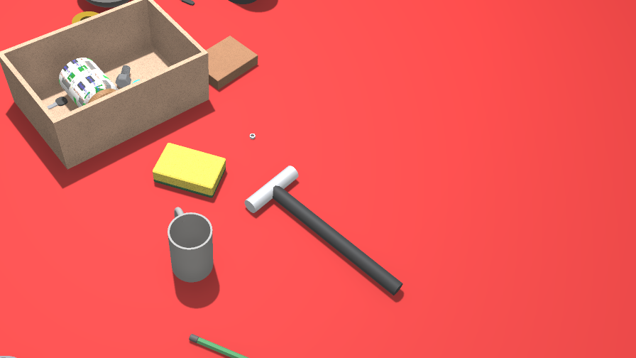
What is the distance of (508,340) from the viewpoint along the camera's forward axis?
1036 millimetres

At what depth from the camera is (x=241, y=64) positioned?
4.315 ft

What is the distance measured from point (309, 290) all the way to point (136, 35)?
0.64 meters

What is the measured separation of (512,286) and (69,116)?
2.579ft

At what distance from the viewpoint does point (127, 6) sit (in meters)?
1.24

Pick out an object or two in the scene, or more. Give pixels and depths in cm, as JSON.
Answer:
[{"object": "hammer", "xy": [319, 226], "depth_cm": 109.8}, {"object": "jar", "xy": [84, 82], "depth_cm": 116.7}, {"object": "bolt", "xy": [123, 77], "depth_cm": 125.1}, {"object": "sponge", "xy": [189, 170], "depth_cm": 113.1}]

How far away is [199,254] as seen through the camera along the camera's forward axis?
0.97 metres

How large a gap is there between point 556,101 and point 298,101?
1.827 ft

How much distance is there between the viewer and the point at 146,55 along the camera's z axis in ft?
4.37

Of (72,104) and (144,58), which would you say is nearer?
(72,104)

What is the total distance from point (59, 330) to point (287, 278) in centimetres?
35.2

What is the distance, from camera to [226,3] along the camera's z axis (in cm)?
146.7

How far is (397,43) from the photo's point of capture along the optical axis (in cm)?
145.0

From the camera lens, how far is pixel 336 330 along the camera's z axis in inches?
39.87

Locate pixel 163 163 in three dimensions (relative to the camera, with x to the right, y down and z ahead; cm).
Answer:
(-26.9, -2.8, 113.4)

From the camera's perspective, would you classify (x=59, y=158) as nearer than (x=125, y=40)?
Yes

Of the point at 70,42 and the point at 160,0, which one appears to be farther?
the point at 160,0

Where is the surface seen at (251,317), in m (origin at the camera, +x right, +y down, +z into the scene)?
(-0.103, 0.215, 1.009)
